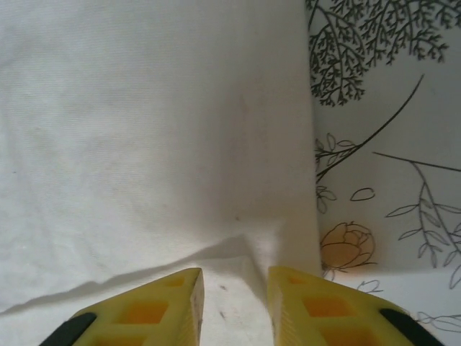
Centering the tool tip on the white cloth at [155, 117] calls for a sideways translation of 2.7 cm to the left.
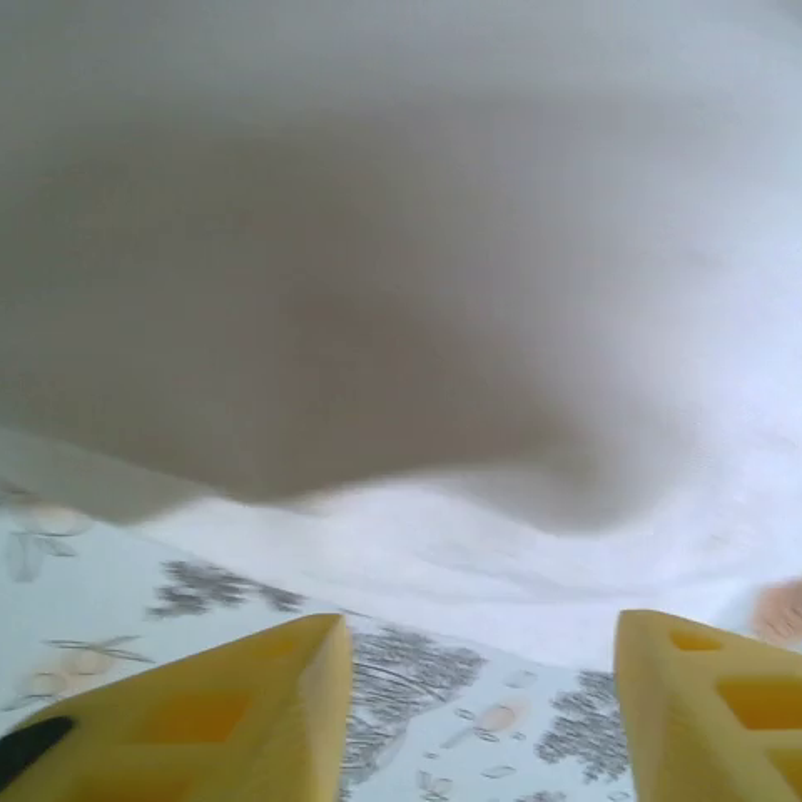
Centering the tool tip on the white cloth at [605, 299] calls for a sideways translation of 2.3 cm to the right.
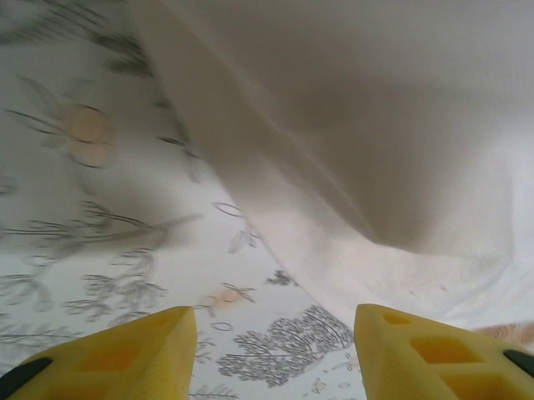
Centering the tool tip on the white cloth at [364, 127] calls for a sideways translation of 2.9 cm to the right.
